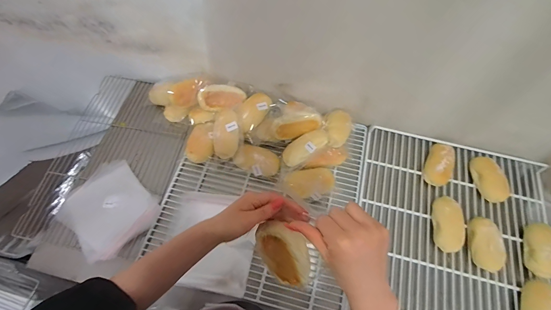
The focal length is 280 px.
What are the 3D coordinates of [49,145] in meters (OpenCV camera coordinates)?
(-0.737, -0.030, 0.904)

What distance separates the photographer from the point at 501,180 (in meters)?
0.725

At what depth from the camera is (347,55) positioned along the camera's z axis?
597 mm

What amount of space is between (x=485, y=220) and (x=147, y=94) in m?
0.976

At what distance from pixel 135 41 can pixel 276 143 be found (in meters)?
0.479

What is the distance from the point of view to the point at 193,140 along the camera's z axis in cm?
76.9

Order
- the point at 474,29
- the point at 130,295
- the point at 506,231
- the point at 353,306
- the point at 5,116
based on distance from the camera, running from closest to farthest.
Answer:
the point at 353,306 < the point at 130,295 < the point at 474,29 < the point at 506,231 < the point at 5,116

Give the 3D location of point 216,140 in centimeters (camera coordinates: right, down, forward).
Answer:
(-15.5, -3.9, 73.5)

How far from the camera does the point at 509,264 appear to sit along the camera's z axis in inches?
26.42

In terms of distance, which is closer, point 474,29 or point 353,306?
point 353,306

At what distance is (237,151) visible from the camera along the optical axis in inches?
28.90

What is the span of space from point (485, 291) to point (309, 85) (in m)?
0.634

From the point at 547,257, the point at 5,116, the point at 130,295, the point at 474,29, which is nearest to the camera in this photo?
the point at 130,295

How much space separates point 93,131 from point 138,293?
0.872 metres

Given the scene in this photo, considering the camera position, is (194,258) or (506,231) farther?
(506,231)

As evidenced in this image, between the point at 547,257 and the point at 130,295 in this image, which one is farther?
the point at 547,257

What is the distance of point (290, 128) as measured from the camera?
28.71 inches

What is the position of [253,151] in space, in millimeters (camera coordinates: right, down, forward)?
(-56, -8, 723)

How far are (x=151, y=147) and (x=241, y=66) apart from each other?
354mm

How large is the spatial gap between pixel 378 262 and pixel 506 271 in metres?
0.589

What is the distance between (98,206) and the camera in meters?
0.686

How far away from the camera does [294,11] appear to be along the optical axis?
0.527 m

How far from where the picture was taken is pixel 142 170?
0.764 meters
